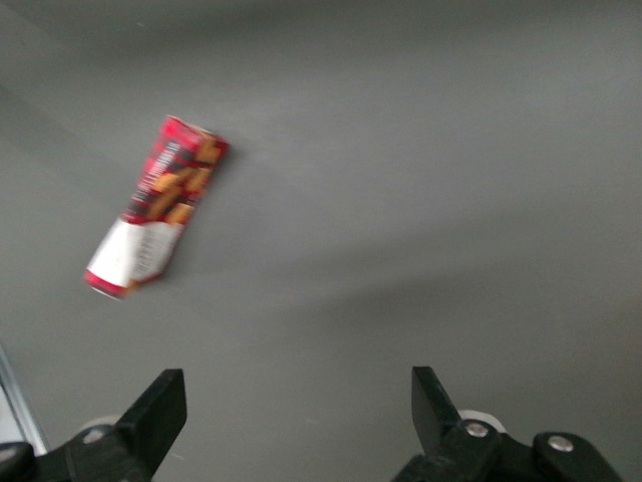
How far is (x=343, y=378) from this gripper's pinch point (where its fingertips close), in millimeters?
423

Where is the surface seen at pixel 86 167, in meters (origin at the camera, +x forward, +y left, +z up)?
(0.509, 0.312, 0.104)

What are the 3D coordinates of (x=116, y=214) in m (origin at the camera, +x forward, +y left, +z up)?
(0.520, 0.278, 0.043)

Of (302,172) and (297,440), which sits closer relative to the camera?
(302,172)

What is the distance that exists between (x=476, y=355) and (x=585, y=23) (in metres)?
0.46

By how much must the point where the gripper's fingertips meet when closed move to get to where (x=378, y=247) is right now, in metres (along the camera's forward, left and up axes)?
(0.366, -0.087, 0.051)

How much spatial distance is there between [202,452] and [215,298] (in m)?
0.24

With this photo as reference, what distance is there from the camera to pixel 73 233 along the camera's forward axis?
523mm

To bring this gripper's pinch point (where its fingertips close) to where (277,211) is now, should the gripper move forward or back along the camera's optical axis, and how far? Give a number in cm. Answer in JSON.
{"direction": "forward", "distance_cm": 35.8}

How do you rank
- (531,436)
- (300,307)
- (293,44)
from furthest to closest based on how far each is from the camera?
1. (531,436)
2. (300,307)
3. (293,44)

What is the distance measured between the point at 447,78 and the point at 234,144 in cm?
28.7

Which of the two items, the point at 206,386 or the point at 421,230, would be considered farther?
the point at 206,386

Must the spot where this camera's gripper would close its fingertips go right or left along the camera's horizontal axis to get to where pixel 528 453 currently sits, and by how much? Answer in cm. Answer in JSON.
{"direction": "right", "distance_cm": 6.4}

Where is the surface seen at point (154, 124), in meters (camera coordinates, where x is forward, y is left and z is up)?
(0.501, 0.218, 0.158)

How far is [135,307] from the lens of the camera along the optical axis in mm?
541

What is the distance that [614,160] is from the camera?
51.4cm

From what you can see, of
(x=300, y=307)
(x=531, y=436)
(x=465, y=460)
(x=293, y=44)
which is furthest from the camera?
(x=531, y=436)

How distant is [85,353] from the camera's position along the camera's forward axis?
552mm

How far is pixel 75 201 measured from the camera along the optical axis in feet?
1.69

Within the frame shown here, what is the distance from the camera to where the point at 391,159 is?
20.11 inches

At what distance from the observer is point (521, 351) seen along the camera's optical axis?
557mm

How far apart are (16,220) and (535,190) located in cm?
69.7

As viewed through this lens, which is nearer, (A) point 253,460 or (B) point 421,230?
(B) point 421,230

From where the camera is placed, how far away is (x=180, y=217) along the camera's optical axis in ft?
1.67

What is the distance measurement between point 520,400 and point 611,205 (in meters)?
0.30

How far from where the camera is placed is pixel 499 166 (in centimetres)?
51.4

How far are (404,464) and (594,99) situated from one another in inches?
22.59
